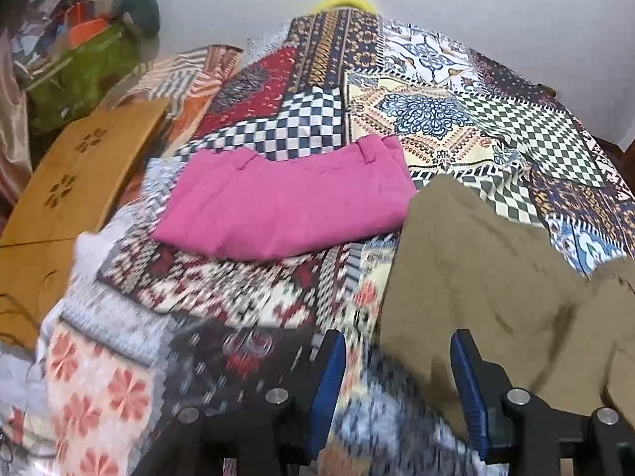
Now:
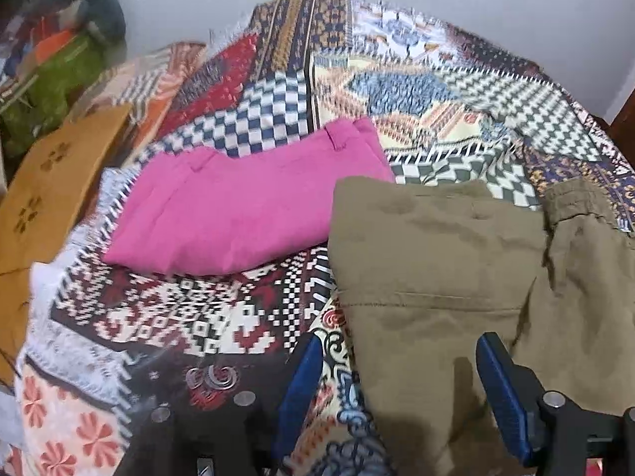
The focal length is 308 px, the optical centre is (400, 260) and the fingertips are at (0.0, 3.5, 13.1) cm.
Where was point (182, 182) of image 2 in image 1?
[226, 178]
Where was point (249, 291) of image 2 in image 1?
[287, 275]
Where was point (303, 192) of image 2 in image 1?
[336, 197]
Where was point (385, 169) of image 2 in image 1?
[409, 183]
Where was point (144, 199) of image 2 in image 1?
[190, 189]
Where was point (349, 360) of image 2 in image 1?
[373, 331]
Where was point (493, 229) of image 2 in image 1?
[498, 243]
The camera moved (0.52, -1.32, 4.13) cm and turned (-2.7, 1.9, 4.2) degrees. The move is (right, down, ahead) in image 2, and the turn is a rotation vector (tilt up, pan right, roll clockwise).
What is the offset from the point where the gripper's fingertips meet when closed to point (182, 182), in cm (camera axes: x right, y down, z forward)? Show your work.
Match in image 1: (226, 178)
Lens distortion: too large to triangulate
Estimated depth ≈ 22.6 cm
Right of the camera ≈ -20.2 cm
Down from the camera ≈ -7.2 cm
From the fingertips = (right, down, depth) - fingertips = (-20.2, -7.2, 22.6) - (0.0, 3.5, 13.1) = (-20.2, -10.7, 9.5) cm
Would the fingertips close on that exact spot? no
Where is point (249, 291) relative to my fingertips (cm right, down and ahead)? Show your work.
Match in image 1: (287, 275)
Lens distortion: too large to triangulate
Estimated depth ≈ 17.7 cm
Right of the camera ≈ -9.6 cm
Down from the camera ≈ 2.0 cm
From the fingertips = (right, down, depth) - fingertips = (-9.6, 2.0, 17.7) - (0.0, 3.5, 13.1) = (-9.6, -1.5, 4.6) cm
Would the fingertips close on that exact spot? no
